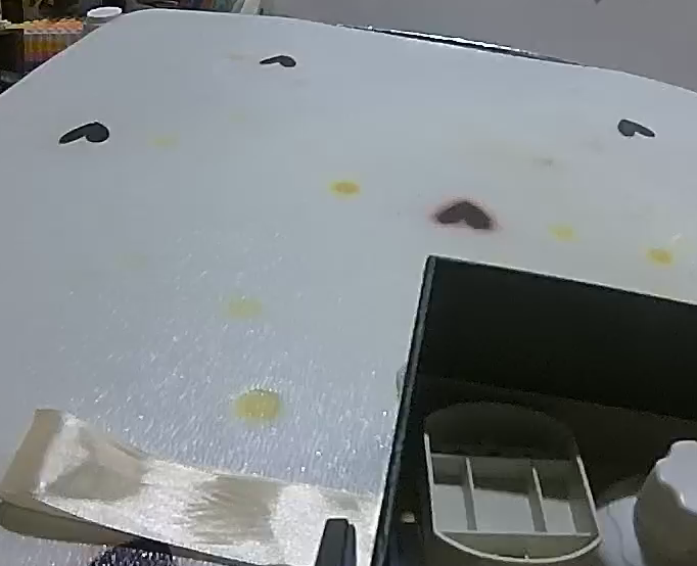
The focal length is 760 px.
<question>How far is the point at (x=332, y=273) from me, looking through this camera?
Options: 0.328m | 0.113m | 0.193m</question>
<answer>0.328m</answer>
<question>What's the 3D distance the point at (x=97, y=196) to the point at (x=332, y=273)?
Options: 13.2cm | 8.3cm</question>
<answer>13.2cm</answer>
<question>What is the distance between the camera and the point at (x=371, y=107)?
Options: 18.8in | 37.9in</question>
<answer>18.8in</answer>
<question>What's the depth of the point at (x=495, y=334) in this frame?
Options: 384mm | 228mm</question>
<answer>228mm</answer>
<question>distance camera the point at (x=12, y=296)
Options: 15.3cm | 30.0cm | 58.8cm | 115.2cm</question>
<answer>30.0cm</answer>
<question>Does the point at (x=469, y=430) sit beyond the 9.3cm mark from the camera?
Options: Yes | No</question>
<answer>Yes</answer>
